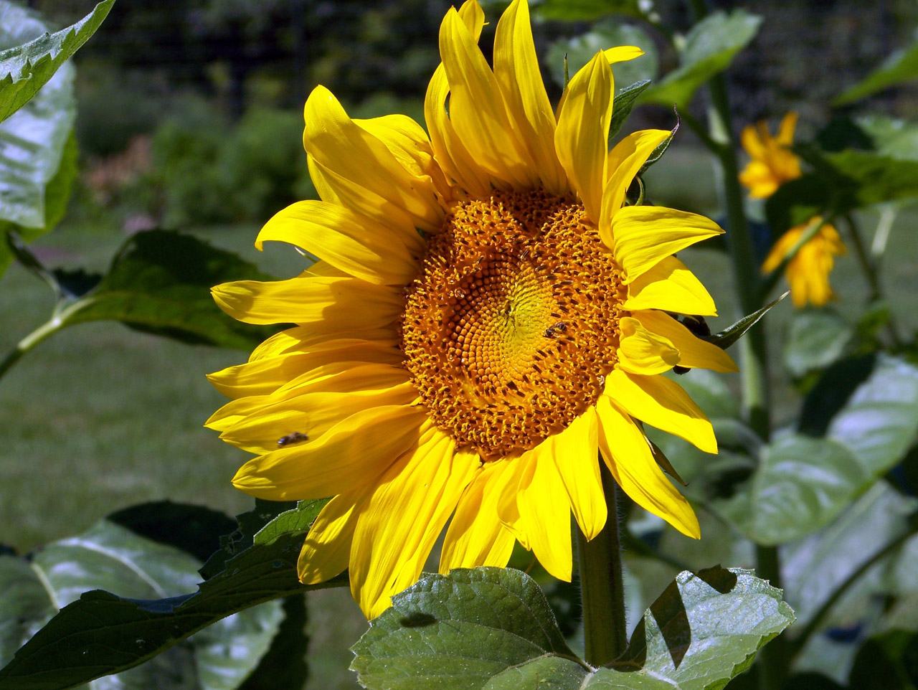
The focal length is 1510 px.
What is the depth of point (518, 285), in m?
0.61
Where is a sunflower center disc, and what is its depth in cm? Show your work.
Pixel: (512, 320)
Opposite edges: (483, 456), (540, 192)
Span in the image = √((540 − 483)² + (456 − 192)²) = 270 px
True span ≈ 10.7 cm
Depth = focal length × true span / span in the image = 1510 × 10.7 / 270 = 59.8 cm
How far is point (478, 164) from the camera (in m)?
0.58
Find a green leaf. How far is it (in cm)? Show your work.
Pixel: (170, 291)
Opposite edges: (63, 309), (269, 278)
Span in the image = √((269 − 63)² + (309 − 278)²) = 208 px
True span ≈ 10.2 cm
Depth = focal length × true span / span in the image = 1510 × 10.2 / 208 = 74.0 cm
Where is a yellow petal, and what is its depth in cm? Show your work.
Pixel: (335, 457)
Opposite edges: (242, 490), (425, 420)
Span in the image = √((425 − 242)² + (490 − 420)²) = 196 px
True span ≈ 7.4 cm
Depth = focal length × true span / span in the image = 1510 × 7.4 / 196 = 57.0 cm
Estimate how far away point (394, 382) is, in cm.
60.9
